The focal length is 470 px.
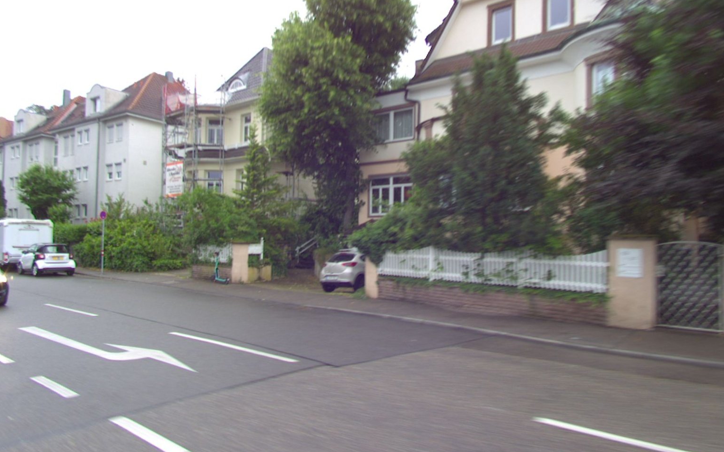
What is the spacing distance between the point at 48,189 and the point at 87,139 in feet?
18.2

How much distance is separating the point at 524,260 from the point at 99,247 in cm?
2204

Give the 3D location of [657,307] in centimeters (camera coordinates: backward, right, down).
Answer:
(-908, 555, 149)

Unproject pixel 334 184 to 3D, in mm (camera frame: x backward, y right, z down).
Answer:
(-23021, -1359, -1947)

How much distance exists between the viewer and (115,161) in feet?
112

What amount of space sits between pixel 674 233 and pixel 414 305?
693 centimetres

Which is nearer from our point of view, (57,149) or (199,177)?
(199,177)

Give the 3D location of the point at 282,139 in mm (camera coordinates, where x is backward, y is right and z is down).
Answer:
(-21816, -3702, -3910)

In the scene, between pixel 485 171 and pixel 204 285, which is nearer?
pixel 485 171

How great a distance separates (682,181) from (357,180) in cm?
1709

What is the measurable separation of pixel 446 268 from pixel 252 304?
583 cm

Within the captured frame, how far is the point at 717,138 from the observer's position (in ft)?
24.3

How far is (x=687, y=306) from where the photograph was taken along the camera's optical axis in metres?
10.2

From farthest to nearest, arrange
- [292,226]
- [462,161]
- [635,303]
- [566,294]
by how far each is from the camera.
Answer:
[292,226]
[462,161]
[566,294]
[635,303]

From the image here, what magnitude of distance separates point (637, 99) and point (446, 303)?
6165 millimetres

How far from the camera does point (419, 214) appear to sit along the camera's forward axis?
14.6 metres

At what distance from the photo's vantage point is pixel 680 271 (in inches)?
358

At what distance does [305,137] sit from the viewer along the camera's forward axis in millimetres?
20535

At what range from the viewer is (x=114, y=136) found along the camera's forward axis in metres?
34.2

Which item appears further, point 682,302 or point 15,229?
point 15,229

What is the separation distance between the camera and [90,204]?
115 ft

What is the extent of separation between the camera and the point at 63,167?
38.2m

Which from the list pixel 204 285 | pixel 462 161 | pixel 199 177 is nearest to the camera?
pixel 462 161
